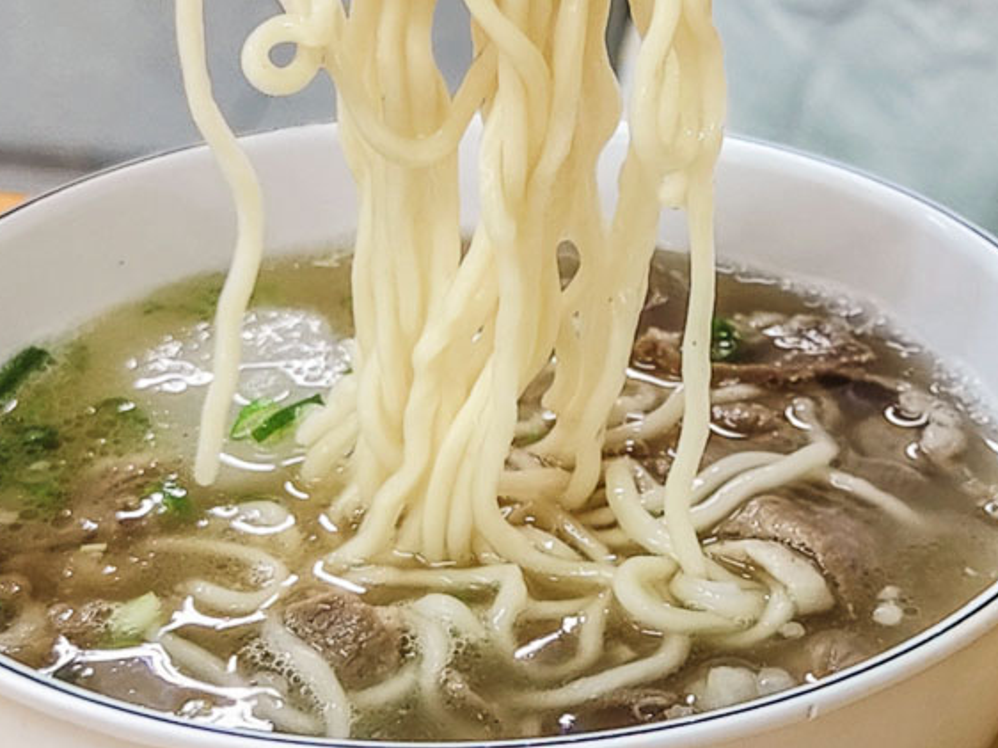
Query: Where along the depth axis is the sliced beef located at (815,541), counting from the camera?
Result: 17.6 inches
